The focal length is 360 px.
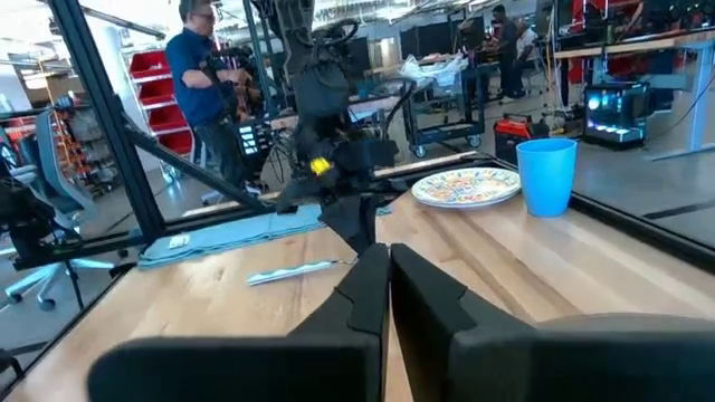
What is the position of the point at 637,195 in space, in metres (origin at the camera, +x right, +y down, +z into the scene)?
(1.791, -0.034, 2.286)

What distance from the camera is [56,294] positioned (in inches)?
88.42

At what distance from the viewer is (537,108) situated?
4.01 meters

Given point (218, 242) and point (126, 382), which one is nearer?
point (126, 382)

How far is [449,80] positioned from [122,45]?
11.888 feet

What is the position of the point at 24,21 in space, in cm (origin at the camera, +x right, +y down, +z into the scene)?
(-331.8, -178.8, 357.9)

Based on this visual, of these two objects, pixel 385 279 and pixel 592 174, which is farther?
pixel 592 174

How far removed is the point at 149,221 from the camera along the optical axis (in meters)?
0.72

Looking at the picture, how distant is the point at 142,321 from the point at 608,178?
3.06 m

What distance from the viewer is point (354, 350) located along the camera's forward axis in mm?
34

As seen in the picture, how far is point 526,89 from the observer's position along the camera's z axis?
402.3 cm

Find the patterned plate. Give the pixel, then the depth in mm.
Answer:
[466, 187], 679 mm

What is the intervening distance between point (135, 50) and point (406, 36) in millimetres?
3034

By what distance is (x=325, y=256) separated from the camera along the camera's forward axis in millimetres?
541

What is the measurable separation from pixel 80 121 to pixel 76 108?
0.12 m

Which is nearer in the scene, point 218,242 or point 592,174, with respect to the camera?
point 218,242

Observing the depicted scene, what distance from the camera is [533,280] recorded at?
39.4cm

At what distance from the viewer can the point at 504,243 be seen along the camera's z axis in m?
0.48
